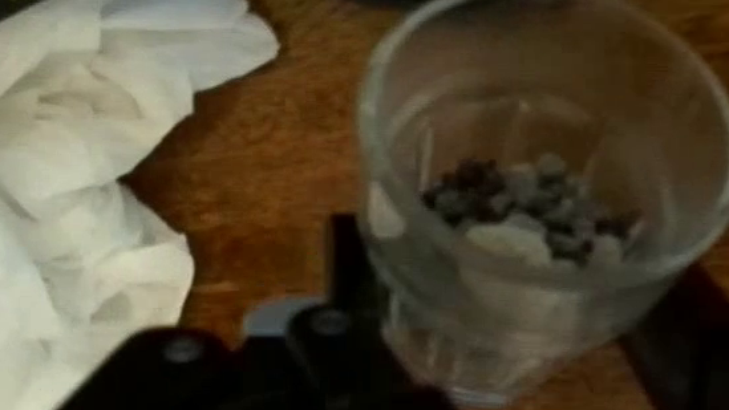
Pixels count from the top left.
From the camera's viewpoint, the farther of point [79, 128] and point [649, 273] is point [79, 128].
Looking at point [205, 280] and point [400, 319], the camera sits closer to point [400, 319].
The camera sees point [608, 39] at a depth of 14 centimetres.
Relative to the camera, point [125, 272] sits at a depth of 21 centimetres.
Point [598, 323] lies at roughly 13 centimetres from the camera.
